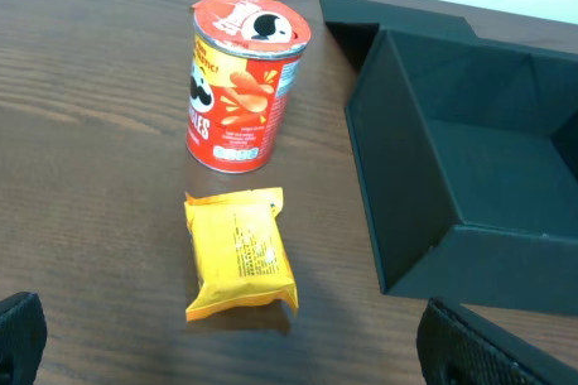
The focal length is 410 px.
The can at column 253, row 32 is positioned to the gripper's right.
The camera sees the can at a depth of 9 inches.
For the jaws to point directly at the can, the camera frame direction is up.
